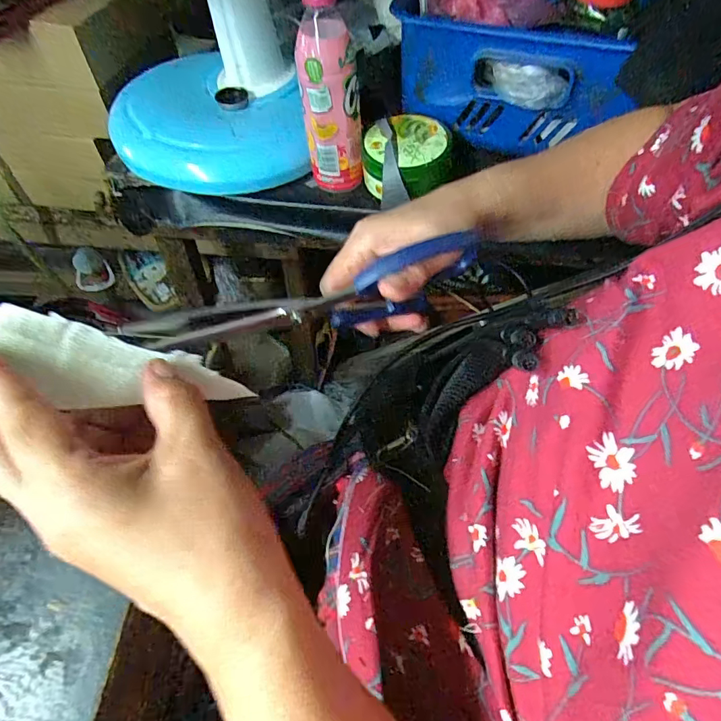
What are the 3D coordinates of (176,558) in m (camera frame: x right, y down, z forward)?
(-0.063, 0.067, 0.166)

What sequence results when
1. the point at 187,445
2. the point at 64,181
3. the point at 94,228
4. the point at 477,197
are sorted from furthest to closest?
1. the point at 94,228
2. the point at 64,181
3. the point at 477,197
4. the point at 187,445

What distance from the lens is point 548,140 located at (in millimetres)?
514

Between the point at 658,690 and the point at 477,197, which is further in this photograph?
the point at 477,197

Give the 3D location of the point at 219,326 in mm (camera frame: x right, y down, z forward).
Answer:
(-69, -17, 232)

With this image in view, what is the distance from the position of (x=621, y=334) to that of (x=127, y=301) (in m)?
1.166

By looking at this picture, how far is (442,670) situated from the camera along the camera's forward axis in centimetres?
24.1

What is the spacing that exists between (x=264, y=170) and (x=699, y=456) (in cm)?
52.4

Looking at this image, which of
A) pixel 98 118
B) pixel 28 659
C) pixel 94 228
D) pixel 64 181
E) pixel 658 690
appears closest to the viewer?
pixel 658 690

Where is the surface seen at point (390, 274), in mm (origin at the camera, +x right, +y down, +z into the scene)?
(16, -45, 241)

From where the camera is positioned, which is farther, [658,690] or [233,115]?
[233,115]

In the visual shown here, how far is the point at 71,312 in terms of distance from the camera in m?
1.157

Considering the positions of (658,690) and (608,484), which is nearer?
(658,690)

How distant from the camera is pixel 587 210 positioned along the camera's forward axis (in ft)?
1.099

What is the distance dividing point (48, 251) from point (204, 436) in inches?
40.03

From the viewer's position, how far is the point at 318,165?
20.99 inches

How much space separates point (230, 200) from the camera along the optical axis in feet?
1.869

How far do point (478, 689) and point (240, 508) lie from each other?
0.503ft

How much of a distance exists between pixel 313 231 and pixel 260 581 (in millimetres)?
463

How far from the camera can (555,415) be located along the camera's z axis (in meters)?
0.214

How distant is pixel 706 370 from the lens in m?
0.177

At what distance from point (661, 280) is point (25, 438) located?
26.5cm

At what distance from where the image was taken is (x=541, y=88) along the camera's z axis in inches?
17.94
